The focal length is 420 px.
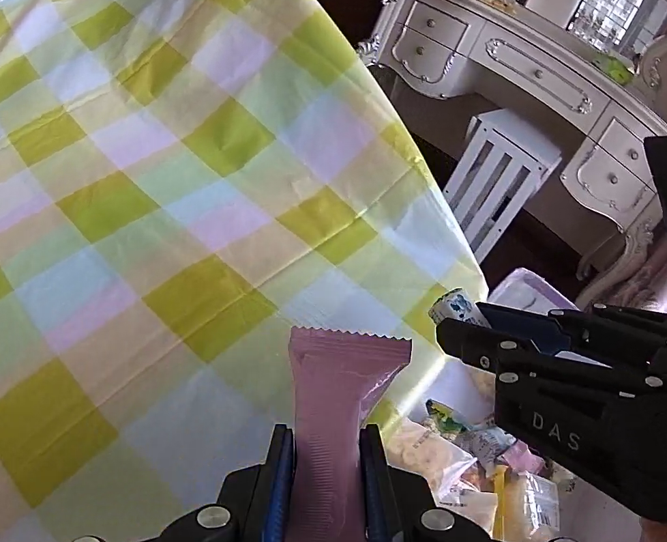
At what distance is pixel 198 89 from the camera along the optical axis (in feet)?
1.05

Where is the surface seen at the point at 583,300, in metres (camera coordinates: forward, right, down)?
(1.280, 0.869, 0.074)

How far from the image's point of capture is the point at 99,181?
0.861 feet

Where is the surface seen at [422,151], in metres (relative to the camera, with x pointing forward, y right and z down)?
(1.842, 0.401, -0.553)

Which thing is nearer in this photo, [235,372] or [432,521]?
[432,521]

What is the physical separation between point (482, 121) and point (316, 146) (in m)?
0.91

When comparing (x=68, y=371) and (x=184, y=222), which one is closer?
(x=68, y=371)

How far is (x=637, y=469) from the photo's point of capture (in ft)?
0.26

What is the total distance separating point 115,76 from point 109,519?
0.36 metres

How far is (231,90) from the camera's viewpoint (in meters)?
0.32

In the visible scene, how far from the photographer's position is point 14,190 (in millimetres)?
234

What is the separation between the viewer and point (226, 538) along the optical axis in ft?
0.22

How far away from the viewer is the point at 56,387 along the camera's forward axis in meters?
0.16

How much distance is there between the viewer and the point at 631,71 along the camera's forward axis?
108.1 centimetres

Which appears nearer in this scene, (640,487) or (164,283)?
(640,487)

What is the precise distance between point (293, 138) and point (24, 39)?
321 mm

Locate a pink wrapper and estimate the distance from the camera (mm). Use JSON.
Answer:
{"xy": [335, 421], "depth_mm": 110}

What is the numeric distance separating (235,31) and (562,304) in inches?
16.00
